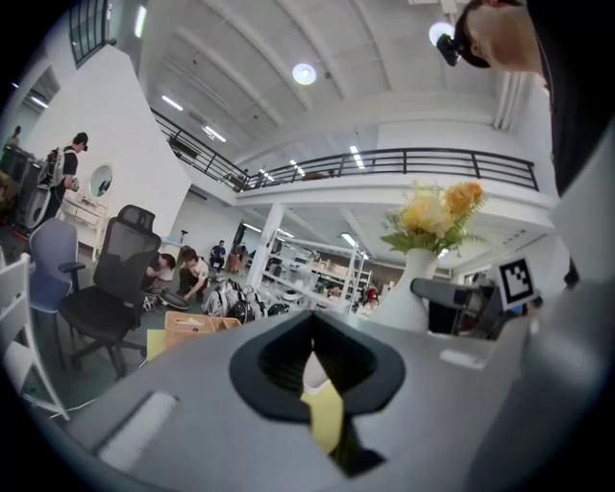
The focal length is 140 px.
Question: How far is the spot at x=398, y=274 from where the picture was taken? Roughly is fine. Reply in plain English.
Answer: The depth of the spot at x=398, y=274 is 21 feet.

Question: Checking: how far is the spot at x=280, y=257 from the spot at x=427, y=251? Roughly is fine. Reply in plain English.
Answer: The spot at x=280, y=257 and the spot at x=427, y=251 sit about 9 feet from each other.

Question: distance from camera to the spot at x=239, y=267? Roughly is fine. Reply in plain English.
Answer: The distance between the lens and the spot at x=239, y=267 is 19 feet.

